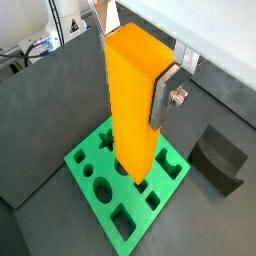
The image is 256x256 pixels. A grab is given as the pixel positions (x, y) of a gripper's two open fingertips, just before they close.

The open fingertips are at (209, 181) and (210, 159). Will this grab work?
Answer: Yes

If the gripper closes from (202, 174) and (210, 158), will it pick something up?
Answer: Yes

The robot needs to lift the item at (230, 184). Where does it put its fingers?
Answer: [[213, 185], [231, 173]]

